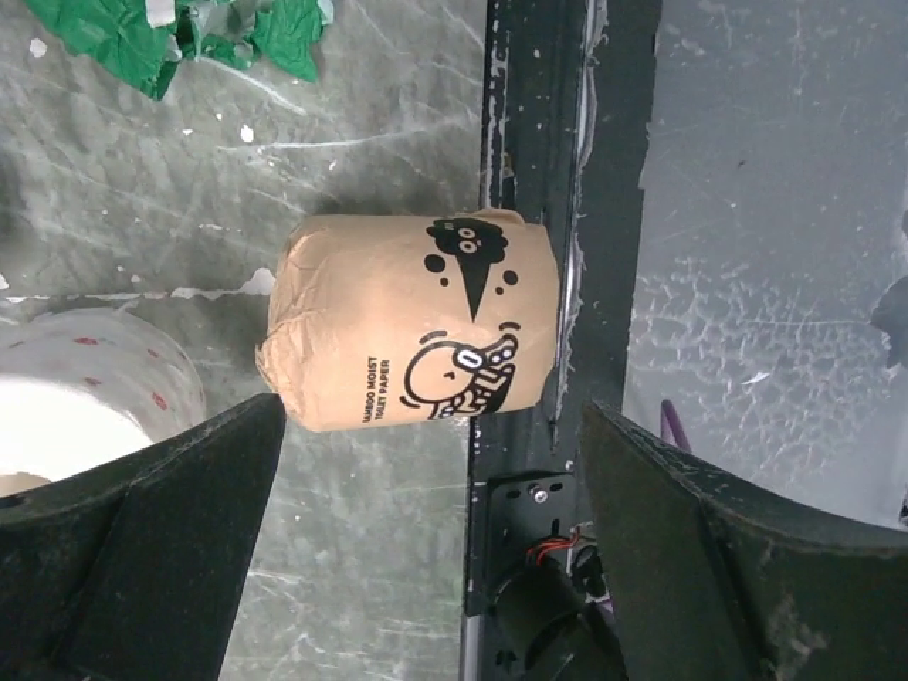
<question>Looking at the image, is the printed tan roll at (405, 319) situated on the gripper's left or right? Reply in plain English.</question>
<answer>In the photo, the printed tan roll at (405, 319) is found to the left of the gripper.</answer>
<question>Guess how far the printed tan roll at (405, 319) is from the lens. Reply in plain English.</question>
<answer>From where the picture was taken, the printed tan roll at (405, 319) is about 23.9 cm away.</answer>
